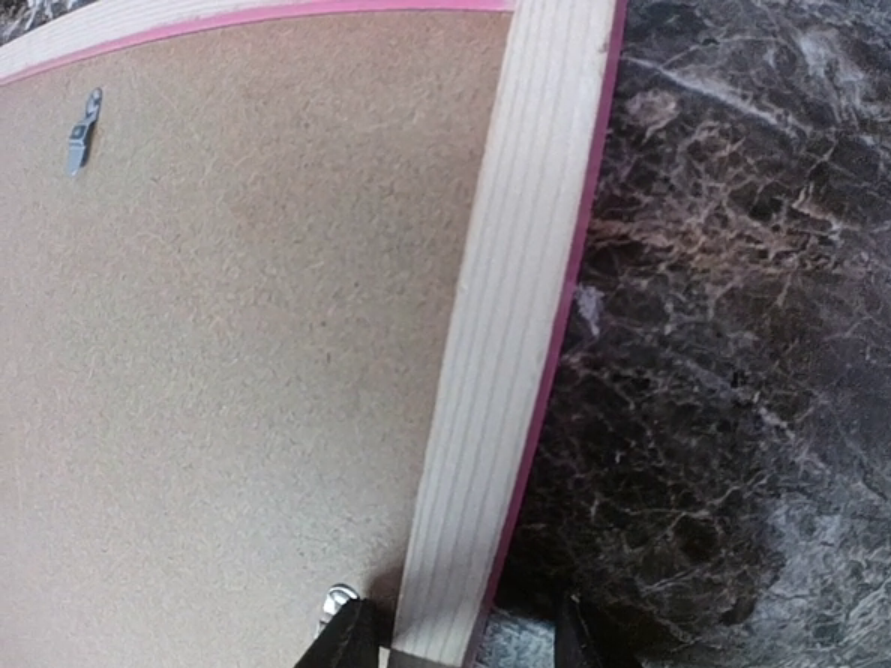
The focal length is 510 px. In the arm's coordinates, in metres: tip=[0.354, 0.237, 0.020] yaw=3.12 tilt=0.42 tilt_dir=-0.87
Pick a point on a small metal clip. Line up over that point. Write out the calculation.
Small metal clip: pixel (81, 134)
Where the gripper would land: (468, 622)
Offset right in the image ≈ -0.120 m
Offset up in the image ≈ 0.116 m
Image right, in the arm's axes = (cos(yaw), sin(yaw)) = (cos(3.12), sin(3.12)) = (-1.000, 0.022)
Image up, in the arm's axes = (-sin(yaw), cos(yaw)) = (-0.022, -1.000)
Move = offset right × image right + offset up × image up = -0.120 × (-1.000, 0.022) + 0.116 × (-0.022, -1.000) = (0.117, -0.119) m
Goal = tip + move = (0.354, 0.237) + (0.117, -0.119) = (0.471, 0.118) m
Distance to move = √(0.117² + (-0.119)²) = 0.167 m
Already lined up (within 0.02 m)? 0.167 ≥ 0.02, so no
